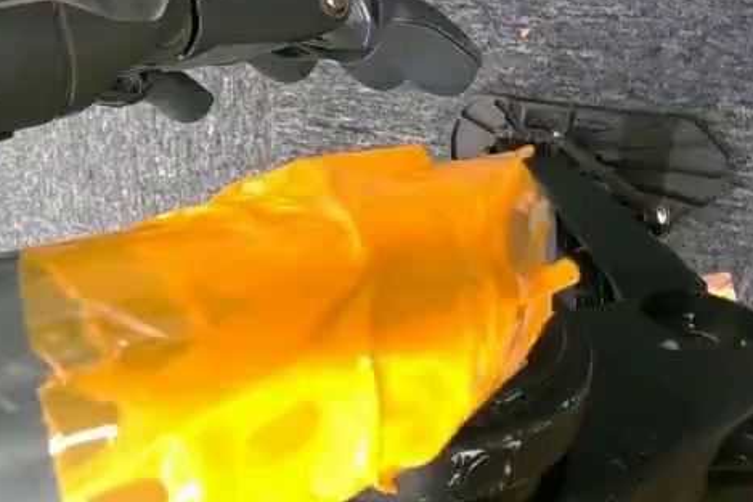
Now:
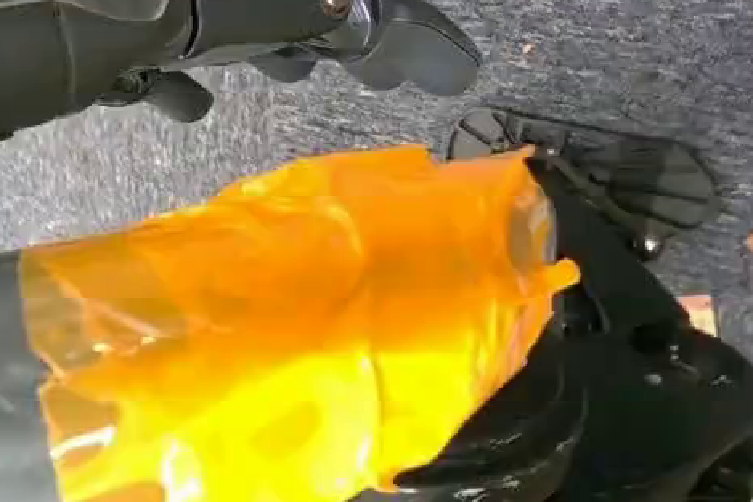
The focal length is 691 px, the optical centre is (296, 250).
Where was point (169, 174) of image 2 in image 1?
[174, 184]
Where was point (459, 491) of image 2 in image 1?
[458, 454]
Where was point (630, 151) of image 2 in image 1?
[637, 129]
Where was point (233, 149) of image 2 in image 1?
[236, 156]
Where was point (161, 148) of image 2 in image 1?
[165, 159]
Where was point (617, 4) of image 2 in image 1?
out of view
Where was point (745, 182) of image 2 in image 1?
out of view
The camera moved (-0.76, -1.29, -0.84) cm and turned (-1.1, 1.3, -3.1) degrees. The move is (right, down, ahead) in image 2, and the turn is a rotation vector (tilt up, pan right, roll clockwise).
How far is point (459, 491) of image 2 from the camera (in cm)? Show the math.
Match in image 1: (458, 454)
Lens distortion: small
Without the rotation = (458, 454) rotated by (1.1, -1.3, 3.1) degrees = (430, 447)
Parallax in y = 447 − 491 = -44 px
Pixels from centre = 447 − 250 = 197 px
Depth = (focal length × move down − pixels from centre × move ahead) ÷ parallax = (691 × (-1.29) − 197 × (-0.84)) ÷ (-44) = (-891.39 − (-165.48)) ÷ (-44) = -725.91 ÷ (-44) = 16.5 cm
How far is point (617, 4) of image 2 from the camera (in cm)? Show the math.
Match in image 1: out of view, so can't triangulate
Depth ≈ 58.3 cm
